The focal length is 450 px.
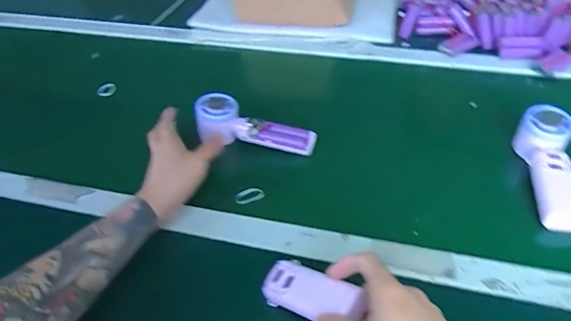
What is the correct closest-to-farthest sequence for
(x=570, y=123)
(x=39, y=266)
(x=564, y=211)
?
(x=39, y=266)
(x=564, y=211)
(x=570, y=123)

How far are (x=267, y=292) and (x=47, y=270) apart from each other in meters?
0.199

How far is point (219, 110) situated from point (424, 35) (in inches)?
17.48

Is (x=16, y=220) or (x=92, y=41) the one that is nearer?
(x=16, y=220)

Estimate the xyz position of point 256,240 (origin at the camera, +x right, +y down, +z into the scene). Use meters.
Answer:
(-0.033, 0.091, 0.505)

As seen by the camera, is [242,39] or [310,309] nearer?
[310,309]

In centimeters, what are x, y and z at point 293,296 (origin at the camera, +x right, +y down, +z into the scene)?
(0.7, 12.8, 41.8)

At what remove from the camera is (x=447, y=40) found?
2.616 ft

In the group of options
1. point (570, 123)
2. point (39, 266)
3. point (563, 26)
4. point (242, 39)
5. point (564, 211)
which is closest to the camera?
point (39, 266)

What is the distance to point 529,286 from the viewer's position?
17.48 inches

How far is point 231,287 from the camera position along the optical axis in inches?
30.11

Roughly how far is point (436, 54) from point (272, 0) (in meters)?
0.324

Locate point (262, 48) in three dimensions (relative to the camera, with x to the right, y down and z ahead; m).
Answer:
(-0.045, -0.218, 0.869)

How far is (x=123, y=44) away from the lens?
0.935m

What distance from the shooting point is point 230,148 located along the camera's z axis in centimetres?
64.0

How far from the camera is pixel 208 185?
673 millimetres

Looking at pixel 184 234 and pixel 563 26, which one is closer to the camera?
pixel 184 234

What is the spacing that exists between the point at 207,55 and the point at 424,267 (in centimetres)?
62.5

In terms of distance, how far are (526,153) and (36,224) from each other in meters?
0.619

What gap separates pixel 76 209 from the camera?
555mm

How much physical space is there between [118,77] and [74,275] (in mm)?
690

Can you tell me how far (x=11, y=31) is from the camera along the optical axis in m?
0.969

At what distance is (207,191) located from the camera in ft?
2.240
